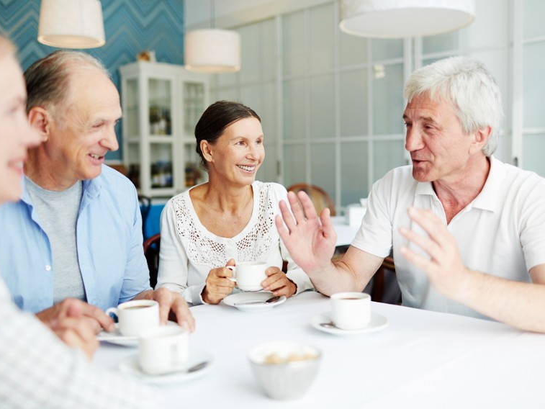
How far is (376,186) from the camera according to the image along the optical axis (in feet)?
5.76

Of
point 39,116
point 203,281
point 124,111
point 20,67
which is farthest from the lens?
point 124,111

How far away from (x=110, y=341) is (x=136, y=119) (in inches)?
209

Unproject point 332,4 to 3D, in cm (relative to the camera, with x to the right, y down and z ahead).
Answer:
(56, -188, 519)

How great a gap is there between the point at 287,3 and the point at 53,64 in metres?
4.59

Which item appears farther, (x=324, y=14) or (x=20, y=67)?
(x=324, y=14)

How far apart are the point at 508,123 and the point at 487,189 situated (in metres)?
2.98

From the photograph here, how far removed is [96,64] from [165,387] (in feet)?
2.86

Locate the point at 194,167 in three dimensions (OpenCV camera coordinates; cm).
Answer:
(-94, -44, 657)

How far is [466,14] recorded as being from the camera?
7.28ft

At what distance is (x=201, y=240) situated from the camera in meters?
1.87

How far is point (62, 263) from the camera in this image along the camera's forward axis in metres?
1.41

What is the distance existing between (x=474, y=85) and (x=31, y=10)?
5569mm

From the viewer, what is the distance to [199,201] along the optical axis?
6.51 ft

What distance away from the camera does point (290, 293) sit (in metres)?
1.56

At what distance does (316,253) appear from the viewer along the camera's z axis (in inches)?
57.1

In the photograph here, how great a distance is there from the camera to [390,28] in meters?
2.45

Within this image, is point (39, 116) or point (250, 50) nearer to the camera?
point (39, 116)

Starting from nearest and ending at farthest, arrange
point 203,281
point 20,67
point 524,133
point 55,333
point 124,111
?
point 20,67
point 55,333
point 203,281
point 524,133
point 124,111

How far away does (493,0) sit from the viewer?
420 cm

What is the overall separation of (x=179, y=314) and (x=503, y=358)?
0.67m

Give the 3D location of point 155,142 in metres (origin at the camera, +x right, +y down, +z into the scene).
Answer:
(-1.31, -0.70, 6.16)

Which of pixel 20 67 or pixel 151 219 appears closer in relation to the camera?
pixel 20 67
